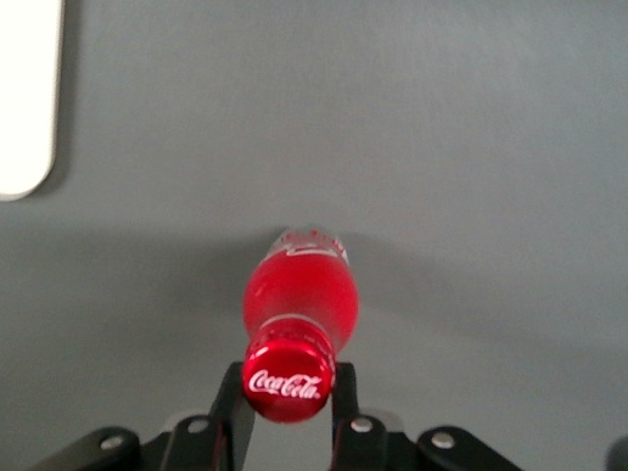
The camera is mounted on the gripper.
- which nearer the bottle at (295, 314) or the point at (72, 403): the bottle at (295, 314)
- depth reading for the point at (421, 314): 360mm
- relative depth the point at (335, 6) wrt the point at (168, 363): -52mm
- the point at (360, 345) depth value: 366mm
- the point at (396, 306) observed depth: 359mm
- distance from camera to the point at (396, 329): 362mm
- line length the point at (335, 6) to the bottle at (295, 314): 252mm
